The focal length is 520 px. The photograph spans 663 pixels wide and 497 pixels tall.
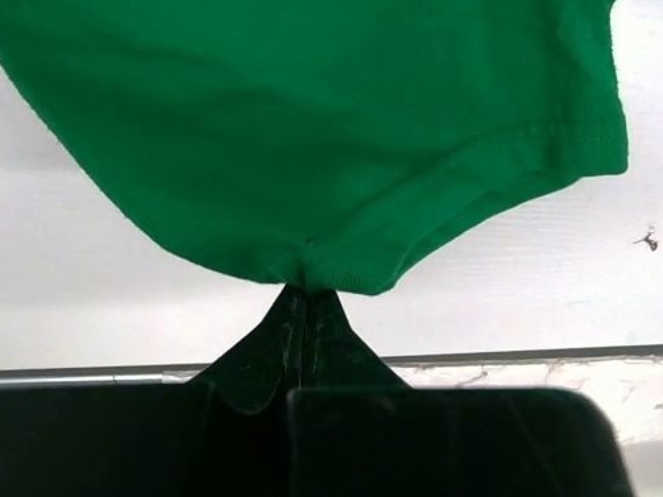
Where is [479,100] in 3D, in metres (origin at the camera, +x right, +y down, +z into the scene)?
(0.049, -0.049, 0.170)

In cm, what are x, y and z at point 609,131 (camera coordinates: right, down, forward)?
(9.5, -4.0, 17.3)

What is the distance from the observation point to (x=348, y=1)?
0.149 m

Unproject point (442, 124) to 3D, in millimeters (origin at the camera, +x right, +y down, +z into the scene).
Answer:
(38, -42, 174)

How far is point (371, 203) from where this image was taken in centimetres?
18.5

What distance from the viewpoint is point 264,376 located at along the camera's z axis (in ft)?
0.272

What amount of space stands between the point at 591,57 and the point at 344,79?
0.251 ft

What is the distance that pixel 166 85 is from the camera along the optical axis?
0.157 meters

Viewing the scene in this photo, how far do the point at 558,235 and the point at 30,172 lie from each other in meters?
0.204

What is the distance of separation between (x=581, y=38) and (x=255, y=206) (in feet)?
0.384

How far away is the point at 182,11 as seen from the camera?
0.145 m

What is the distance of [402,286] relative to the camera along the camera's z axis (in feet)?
0.742

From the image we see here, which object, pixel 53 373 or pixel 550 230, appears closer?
pixel 550 230

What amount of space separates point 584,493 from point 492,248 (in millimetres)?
195

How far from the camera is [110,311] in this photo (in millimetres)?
219

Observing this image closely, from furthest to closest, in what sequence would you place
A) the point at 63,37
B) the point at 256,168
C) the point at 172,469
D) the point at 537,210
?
the point at 537,210 → the point at 256,168 → the point at 63,37 → the point at 172,469

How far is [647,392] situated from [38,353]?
0.321 metres

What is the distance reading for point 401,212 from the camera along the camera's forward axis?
0.187 metres

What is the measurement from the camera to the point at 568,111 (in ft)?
0.555

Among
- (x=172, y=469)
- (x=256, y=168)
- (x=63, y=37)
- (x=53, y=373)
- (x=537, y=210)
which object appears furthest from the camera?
(x=53, y=373)

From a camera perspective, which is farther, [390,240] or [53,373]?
[53,373]

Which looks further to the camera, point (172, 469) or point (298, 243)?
point (298, 243)

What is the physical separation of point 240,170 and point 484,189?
8.7 centimetres
